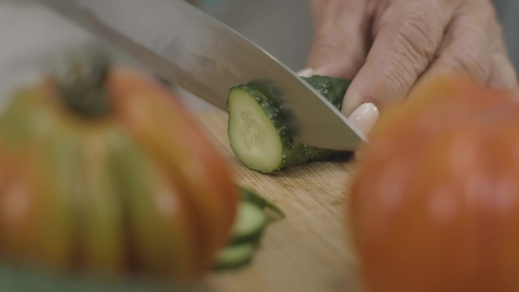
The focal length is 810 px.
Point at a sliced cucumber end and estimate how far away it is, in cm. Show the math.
Location: (253, 133)
Endpoints: (235, 88), (269, 172)
Size in the image = √((269 - 235)² + (172 - 88)²) = 91 px
True size ≈ 3.6 cm
Distance = focal length · true size / size in the image = 810 · 3.6 / 91 = 32.0 cm
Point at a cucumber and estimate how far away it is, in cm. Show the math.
Location: (271, 126)
Endpoints: (230, 144), (350, 81)
Size in the image = √((350 - 230)² + (144 - 81)²) = 136 px
True size ≈ 5.3 cm
Distance = focal length · true size / size in the image = 810 · 5.3 / 136 = 31.6 cm
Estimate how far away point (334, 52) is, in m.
0.40
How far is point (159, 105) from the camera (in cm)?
19.7
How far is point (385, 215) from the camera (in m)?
0.22
